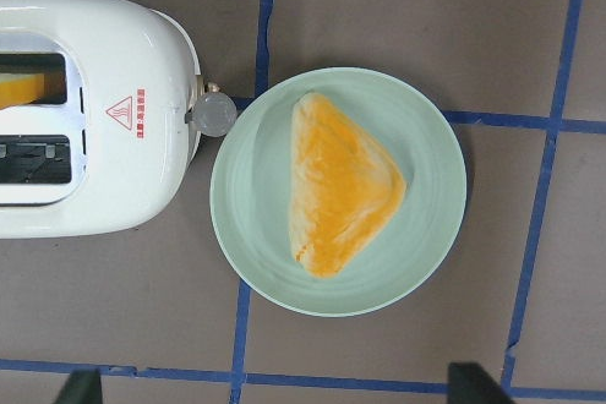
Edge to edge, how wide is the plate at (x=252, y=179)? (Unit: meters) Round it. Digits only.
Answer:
0.20
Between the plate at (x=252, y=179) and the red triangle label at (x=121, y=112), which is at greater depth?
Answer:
plate
